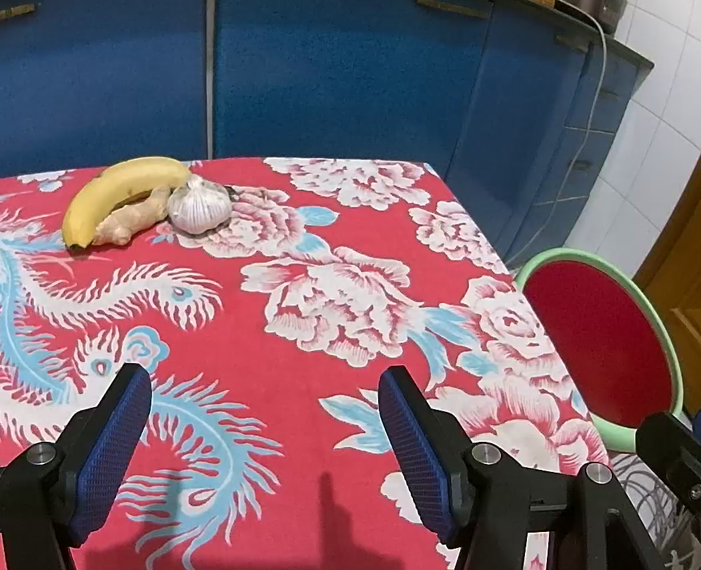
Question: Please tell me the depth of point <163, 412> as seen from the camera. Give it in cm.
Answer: 21.6

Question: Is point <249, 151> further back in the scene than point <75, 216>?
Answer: Yes

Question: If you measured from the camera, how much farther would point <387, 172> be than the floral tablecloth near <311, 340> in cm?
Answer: 19.0

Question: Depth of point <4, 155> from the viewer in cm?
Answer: 36.1

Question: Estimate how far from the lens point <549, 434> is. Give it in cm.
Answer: 25.8

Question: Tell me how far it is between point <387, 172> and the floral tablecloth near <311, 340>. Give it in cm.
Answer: 26.3

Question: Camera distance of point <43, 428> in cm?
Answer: 18.3

